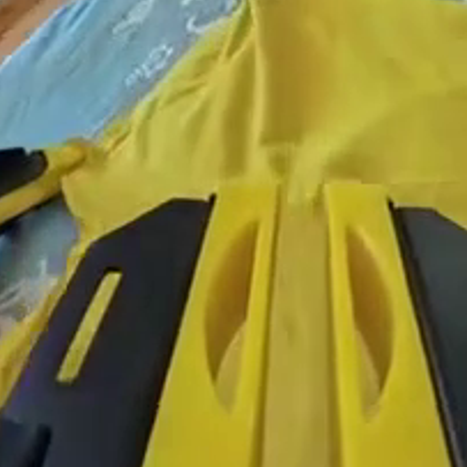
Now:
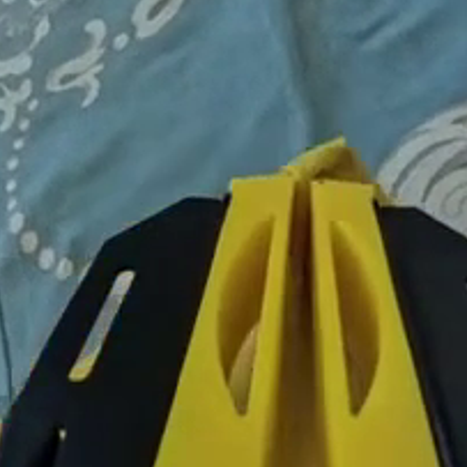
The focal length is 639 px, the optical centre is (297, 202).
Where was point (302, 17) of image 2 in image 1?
out of view
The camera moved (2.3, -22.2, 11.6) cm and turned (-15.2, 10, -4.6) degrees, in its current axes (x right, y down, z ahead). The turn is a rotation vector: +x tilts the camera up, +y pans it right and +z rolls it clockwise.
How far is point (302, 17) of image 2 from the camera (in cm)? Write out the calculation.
Match in image 1: out of view, so can't triangulate
Depth by eye ~ 29.8 cm
